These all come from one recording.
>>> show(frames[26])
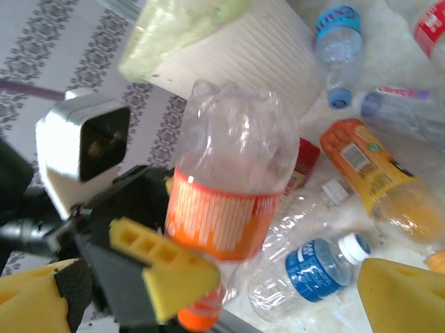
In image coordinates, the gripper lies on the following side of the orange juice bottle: left.
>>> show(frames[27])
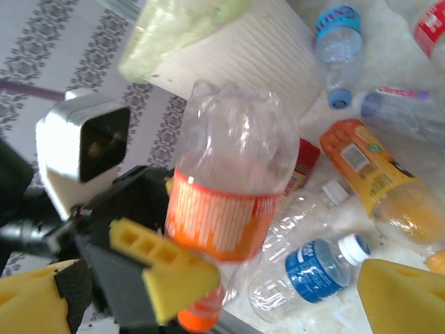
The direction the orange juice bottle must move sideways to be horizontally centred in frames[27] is left.
